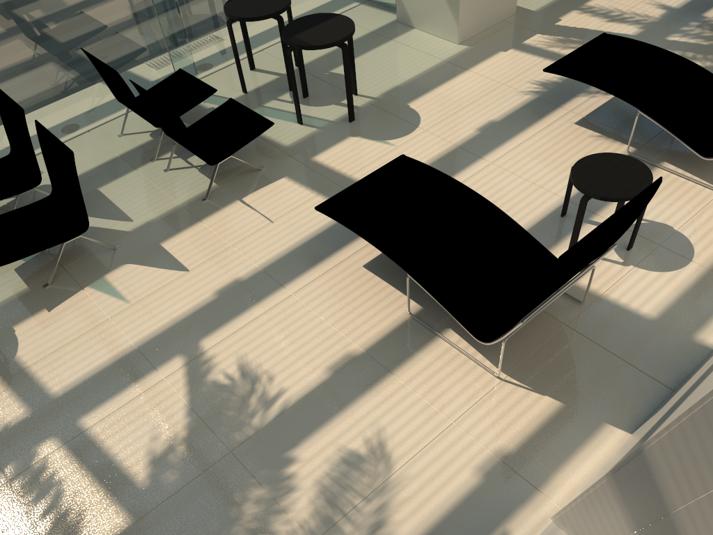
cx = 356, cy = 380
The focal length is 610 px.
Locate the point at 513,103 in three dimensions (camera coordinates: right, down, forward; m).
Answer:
(1.55, -2.73, 5.97)

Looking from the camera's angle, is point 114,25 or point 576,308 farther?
point 114,25

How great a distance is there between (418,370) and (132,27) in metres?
4.80

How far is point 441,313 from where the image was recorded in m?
4.35

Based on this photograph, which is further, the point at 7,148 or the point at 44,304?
the point at 7,148

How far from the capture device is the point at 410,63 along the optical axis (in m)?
6.65

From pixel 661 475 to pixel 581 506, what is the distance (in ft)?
2.15

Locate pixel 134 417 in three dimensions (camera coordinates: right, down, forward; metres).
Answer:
(-1.46, 0.24, 4.01)

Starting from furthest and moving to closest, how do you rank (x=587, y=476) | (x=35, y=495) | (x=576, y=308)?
(x=576, y=308) → (x=35, y=495) → (x=587, y=476)

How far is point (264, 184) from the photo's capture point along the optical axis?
5.50 m

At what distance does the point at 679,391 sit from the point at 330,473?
6.61 feet

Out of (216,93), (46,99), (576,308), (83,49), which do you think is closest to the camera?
(576,308)

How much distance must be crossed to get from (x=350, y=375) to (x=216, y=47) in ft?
15.7

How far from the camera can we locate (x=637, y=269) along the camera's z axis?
445cm

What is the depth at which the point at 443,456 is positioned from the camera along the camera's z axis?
364 cm

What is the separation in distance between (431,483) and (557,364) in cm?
121

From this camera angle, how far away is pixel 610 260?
14.8 ft

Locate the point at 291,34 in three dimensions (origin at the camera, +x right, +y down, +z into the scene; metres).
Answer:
(-0.60, -3.17, 5.57)

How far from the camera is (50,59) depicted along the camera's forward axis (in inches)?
226

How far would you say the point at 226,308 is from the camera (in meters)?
4.56

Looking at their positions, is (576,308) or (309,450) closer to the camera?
(309,450)

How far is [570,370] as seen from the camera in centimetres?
394

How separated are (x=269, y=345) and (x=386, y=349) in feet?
2.73
